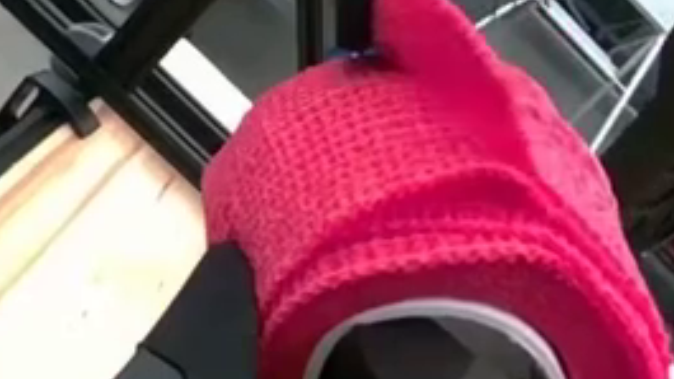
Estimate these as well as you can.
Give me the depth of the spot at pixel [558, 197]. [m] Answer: Close to 0.09 m.
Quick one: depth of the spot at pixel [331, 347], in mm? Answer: The spot at pixel [331, 347] sits about 85 mm away.
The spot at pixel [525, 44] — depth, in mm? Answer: Roughly 5326 mm.
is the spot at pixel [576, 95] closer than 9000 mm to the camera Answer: Yes.
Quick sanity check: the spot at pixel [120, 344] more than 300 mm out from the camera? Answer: Yes.
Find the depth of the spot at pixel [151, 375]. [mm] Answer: 69 mm or so.
